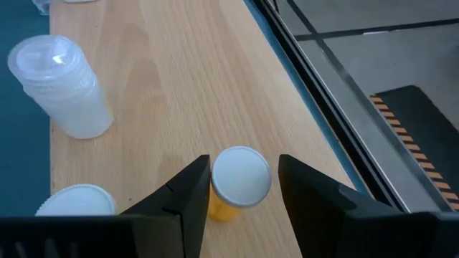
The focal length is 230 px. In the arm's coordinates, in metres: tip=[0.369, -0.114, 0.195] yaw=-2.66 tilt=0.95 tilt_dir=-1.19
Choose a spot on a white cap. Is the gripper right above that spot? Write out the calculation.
White cap: at (241, 178)
Spot straight below the gripper: (250, 166)
Error right in the picture: about -0.006 m
Error up in the picture: about -0.009 m
Picture right, in the arm's axes = (cos(yaw), sin(yaw)) = (cos(-2.66), sin(-2.66)) = (-0.886, -0.463)
Picture up, in the arm's axes = (-sin(yaw), cos(yaw)) = (0.463, -0.886)
Move = error right * picture right + error up * picture up = -0.006 * (-0.886, -0.463) + (-0.009) * (0.463, -0.886) = (0.001, 0.011) m
Target = tip + move = (0.369, -0.114) + (0.001, 0.011) = (0.370, -0.103) m
Length of the move = sqrt(0.001^2 + 0.011^2) = 0.011 m
Lined up (within 0.02 m)? 0.011 < 0.02, so yes
